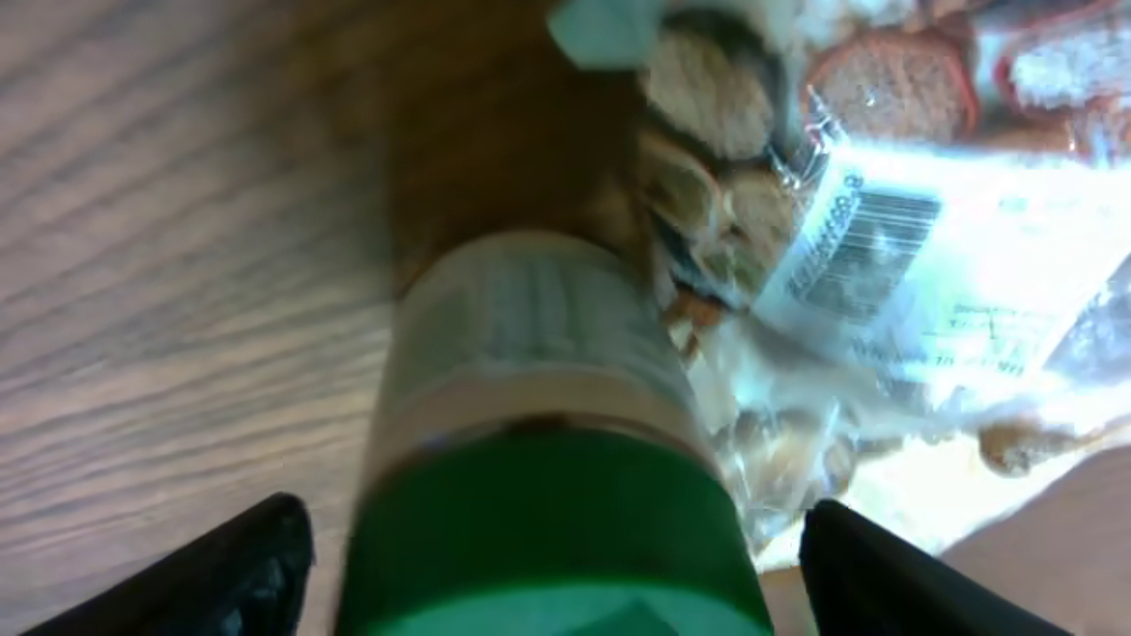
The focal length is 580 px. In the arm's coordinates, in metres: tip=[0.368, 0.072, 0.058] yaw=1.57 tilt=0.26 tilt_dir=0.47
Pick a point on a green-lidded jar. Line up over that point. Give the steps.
Green-lidded jar: at (548, 522)
Going straight down, the gripper lands at: (532, 302)
Offset right in the picture: about -0.003 m
Offset up in the picture: about 0.026 m (measured parallel to the ground, though from here the point appears below the landing spot)
Picture right, in the arm's axes = (cos(yaw), sin(yaw)) = (cos(1.57), sin(1.57)) = (0.001, 1.000)
Picture up, in the arm's axes = (-sin(yaw), cos(yaw)) = (-1.000, 0.001)
Move = offset right * picture right + offset up * picture up = -0.003 * (0.001, 1.000) + 0.026 * (-1.000, 0.001) = (-0.026, -0.003) m
Target = tip + move = (0.368, 0.072) + (-0.026, -0.003) = (0.342, 0.069) m
Length of the move = sqrt((-0.026)^2 + (-0.003)^2) = 0.026 m
Already lined up (within 0.02 m)? 0.026 >= 0.02, so no
